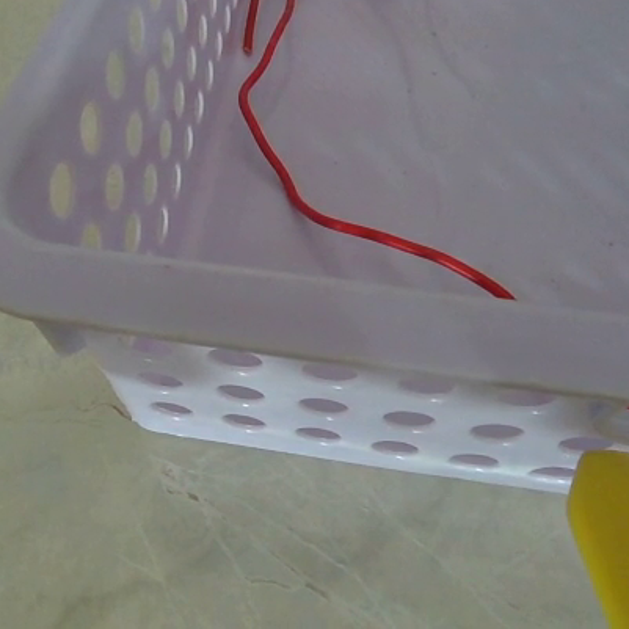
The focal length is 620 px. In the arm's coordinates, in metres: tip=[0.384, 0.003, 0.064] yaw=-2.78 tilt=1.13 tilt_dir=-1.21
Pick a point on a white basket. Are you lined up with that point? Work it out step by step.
White basket: pixel (537, 107)
Where the gripper would land if lowered vertically: (258, 559)
Error right in the image ≈ 0.093 m
Error up in the image ≈ 0.136 m
Image right, in the arm's axes = (cos(yaw), sin(yaw)) = (cos(-2.78), sin(-2.78)) = (-0.935, -0.354)
Image up, in the arm's axes = (-sin(yaw), cos(yaw)) = (0.354, -0.935)
Move = error right × image right + error up × image up = 0.093 × (-0.935, -0.354) + 0.136 × (0.354, -0.935) = (-0.039, -0.160) m
Goal = tip + move = (0.384, 0.003) + (-0.039, -0.160) = (0.345, -0.157) m
Distance to move = √((-0.039)² + (-0.160)²) = 0.165 m
Lined up (within 0.02 m)? 0.165 ≥ 0.02, so no
